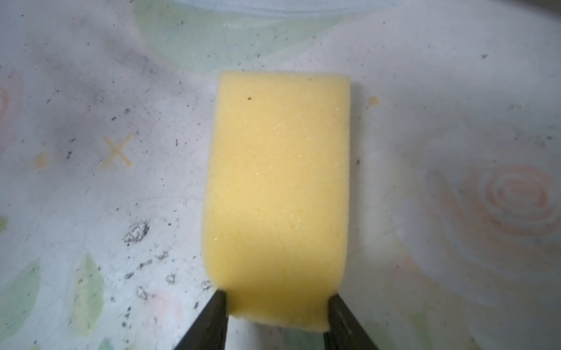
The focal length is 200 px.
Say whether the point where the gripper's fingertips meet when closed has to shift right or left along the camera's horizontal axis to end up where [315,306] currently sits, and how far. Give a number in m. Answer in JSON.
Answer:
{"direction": "right", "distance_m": 0.018}

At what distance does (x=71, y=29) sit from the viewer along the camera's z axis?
174 millimetres

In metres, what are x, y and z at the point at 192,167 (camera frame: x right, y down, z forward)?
(-0.055, -0.011, 0.131)

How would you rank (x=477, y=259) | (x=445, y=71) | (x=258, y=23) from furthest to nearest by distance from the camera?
1. (x=258, y=23)
2. (x=445, y=71)
3. (x=477, y=259)

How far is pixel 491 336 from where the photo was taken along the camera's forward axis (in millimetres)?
91

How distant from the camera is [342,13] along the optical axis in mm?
139

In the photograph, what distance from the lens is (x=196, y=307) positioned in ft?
0.369

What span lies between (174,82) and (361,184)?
14.8 centimetres

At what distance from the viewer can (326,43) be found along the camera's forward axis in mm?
136

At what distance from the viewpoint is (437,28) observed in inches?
4.99

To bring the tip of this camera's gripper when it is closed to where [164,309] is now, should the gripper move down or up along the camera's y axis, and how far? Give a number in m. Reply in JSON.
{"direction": "down", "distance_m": 0.018}

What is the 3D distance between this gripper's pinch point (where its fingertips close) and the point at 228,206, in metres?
0.046

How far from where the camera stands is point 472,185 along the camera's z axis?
0.347 ft

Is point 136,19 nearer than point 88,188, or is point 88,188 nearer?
point 88,188

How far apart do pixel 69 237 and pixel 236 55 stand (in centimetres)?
16.6

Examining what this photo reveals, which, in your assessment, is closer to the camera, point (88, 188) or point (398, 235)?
point (398, 235)

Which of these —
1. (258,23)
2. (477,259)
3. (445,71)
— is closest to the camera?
(477,259)

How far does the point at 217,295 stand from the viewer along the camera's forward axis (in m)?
0.085

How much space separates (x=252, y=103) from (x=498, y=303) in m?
0.152

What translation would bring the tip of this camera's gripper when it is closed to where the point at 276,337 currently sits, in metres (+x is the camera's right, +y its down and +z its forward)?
(0.002, 0.025, 0.009)

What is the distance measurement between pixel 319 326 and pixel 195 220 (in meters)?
0.087

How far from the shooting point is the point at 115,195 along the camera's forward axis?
0.134m

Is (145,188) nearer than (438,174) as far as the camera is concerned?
No

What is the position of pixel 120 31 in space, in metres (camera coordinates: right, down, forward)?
(-0.131, -0.122, 0.166)

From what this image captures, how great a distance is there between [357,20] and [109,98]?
0.627 feet

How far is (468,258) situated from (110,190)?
0.217 meters

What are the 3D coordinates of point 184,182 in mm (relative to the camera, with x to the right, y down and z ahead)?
(-60, -2, 129)
